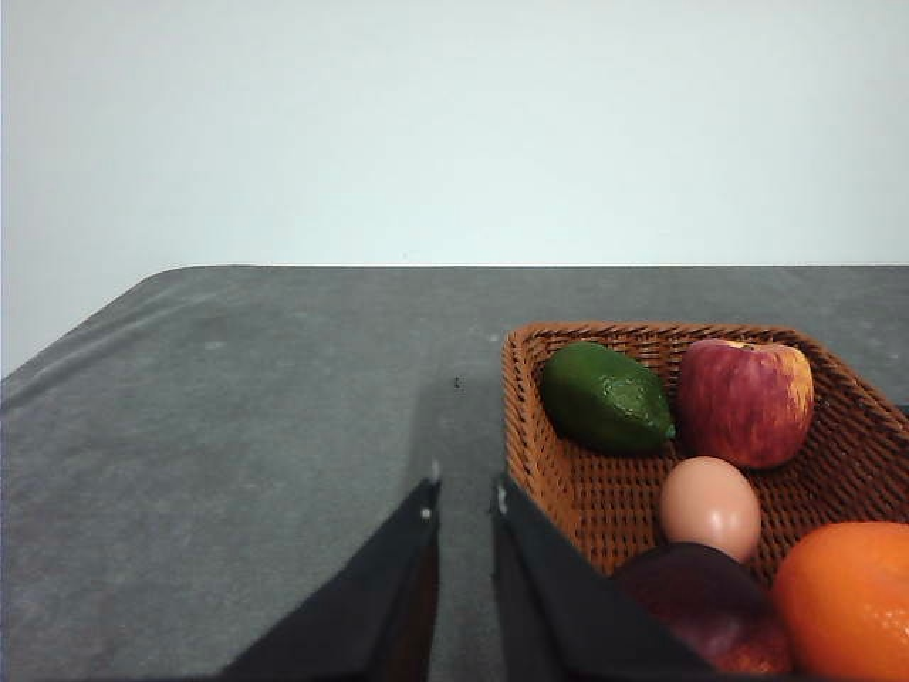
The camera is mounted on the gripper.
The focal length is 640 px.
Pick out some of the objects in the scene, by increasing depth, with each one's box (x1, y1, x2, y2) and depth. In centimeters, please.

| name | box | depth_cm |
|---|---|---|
| red apple | [612, 543, 793, 673] | 20.8 |
| orange fruit | [771, 521, 909, 681] | 21.7 |
| brown egg | [659, 456, 761, 563] | 28.6 |
| brown wicker basket | [503, 321, 909, 585] | 33.2 |
| red apple | [676, 338, 814, 469] | 33.6 |
| green avocado | [540, 341, 675, 455] | 36.3 |

